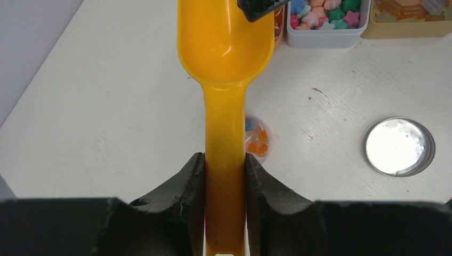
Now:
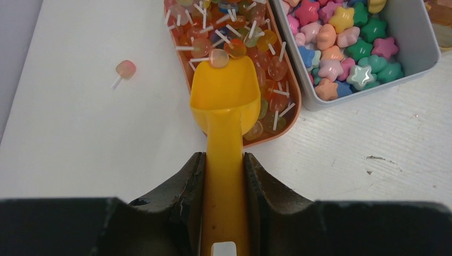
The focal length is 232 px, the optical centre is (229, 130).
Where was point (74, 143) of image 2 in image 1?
[131, 19]
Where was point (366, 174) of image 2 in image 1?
[307, 98]
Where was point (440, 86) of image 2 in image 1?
[375, 57]
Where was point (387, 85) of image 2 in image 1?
[331, 32]
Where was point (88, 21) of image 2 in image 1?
out of view
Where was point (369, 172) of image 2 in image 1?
[309, 98]
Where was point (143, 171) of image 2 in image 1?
[169, 52]
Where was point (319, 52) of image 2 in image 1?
[308, 7]
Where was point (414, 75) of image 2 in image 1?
[348, 30]
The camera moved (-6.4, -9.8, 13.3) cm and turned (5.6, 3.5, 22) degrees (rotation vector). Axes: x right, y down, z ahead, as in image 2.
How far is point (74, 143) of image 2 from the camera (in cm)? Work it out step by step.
In image 1: (131, 19)
Lens distortion: small
Corrected for the turn = (131, 19) rotated by (-5.6, -3.5, -22) degrees = (87, 89)
Disparity in y = 89 − 143 = -54 px
Pixels from centre = 89 − 130 = -41 px
Depth = (focal length × move down − pixels from centre × move ahead) ÷ disparity = (232 × (-9.8) − (-41) × 13.3) ÷ (-54) = (-2273.6 − (-545.3)) ÷ (-54) = -1728.3 ÷ (-54) = 32.0 cm
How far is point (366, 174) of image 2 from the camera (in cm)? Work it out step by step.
In image 1: (307, 98)
Lens distortion: small
Corrected for the turn = (307, 98) rotated by (-5.6, -3.5, -22) degrees = (278, 97)
Disparity in x = 278 − 366 = -88 px
Pixels from centre = 278 − 229 = 49 px
Depth = (focal length × move right − pixels from centre × move ahead) ÷ disparity = (232 × (-6.4) − 49 × 13.3) ÷ (-88) = (-1484.8 − 651.7) ÷ (-88) = -2136.5 ÷ (-88) = 24.3 cm
